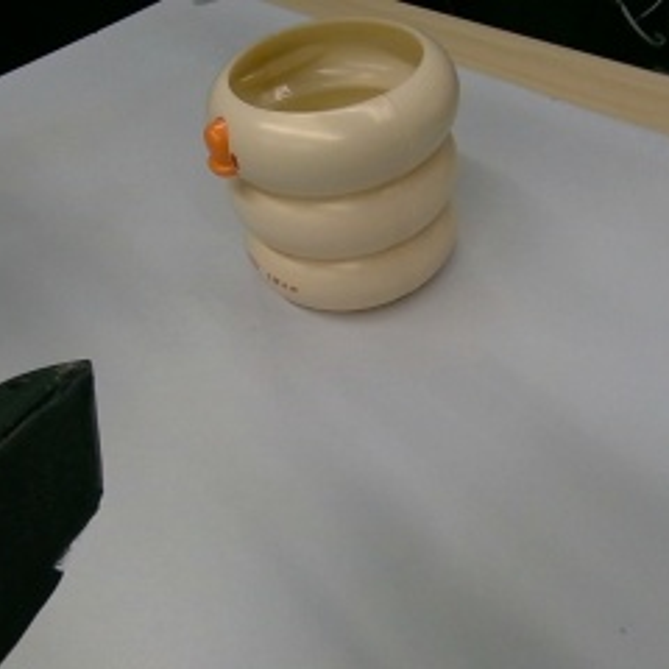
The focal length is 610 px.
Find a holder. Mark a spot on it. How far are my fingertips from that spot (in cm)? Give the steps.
Where the fingertips would meet: pixel (381, 369), depth ~ 11.2 cm
Holder: pixel (335, 160), depth ~ 21.8 cm
Ahead = object depth - fingertip depth = 21.8 - 11.2 = 10.6 cm
Right of the fingertips ~ -0.8 cm
Down from the fingertips ~ -6.9 cm
Total distance = sqrt(ahead**2 + right**2 + down**2) = sqrt(10.6**2 + (-0.8)**2 + (-6.9)**2) = 12.7 cm
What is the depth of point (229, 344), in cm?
28.2
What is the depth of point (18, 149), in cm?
42.8
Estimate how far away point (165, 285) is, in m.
0.314
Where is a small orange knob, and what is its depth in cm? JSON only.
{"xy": [218, 149], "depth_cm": 22.8}
